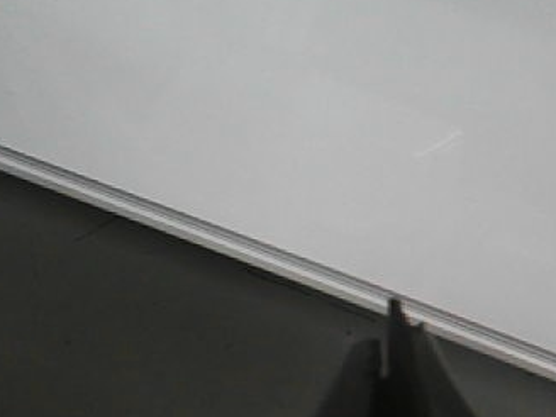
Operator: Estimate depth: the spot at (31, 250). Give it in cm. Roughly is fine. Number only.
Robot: 128
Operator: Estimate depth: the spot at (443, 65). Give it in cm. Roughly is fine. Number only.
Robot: 39
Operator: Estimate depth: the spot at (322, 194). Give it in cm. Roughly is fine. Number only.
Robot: 46
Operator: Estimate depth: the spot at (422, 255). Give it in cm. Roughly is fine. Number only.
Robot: 46
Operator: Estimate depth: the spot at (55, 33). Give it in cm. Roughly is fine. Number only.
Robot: 47
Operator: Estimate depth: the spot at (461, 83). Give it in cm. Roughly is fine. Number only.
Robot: 39
